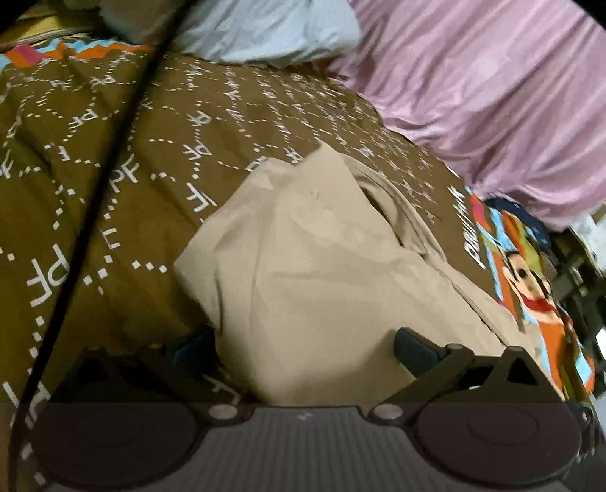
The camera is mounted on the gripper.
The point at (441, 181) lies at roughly 781 millimetres from the camera.
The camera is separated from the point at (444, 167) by 963 millimetres.
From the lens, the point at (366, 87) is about 1030 millimetres away.
